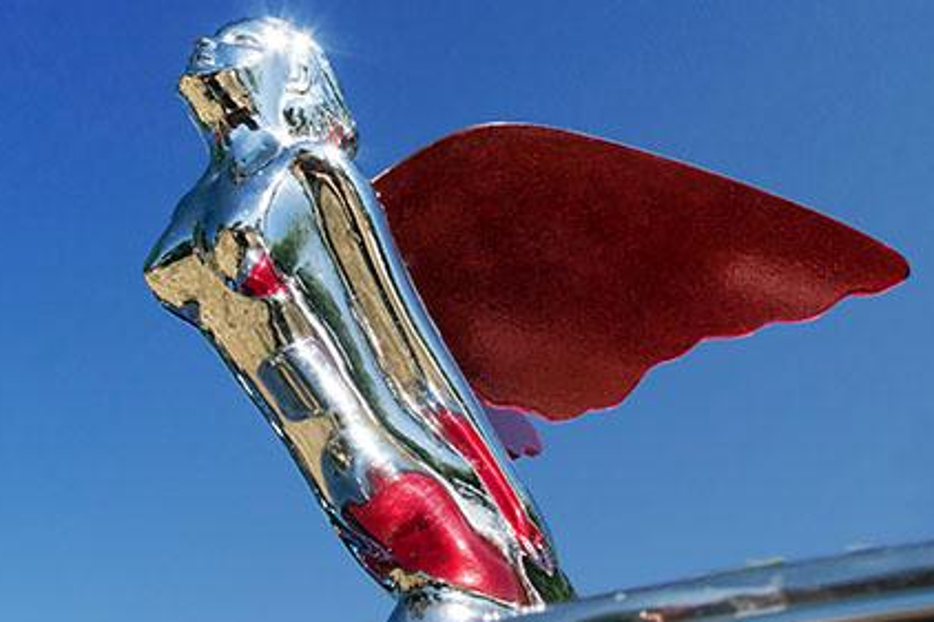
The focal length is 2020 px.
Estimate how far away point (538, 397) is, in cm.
48.2
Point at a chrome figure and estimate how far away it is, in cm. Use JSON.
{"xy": [341, 337], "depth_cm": 39.3}
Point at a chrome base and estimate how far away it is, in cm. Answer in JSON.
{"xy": [443, 609], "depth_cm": 35.7}
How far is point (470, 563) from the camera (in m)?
0.367
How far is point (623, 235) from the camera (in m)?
0.446
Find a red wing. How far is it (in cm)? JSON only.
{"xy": [605, 262], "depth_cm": 45.4}
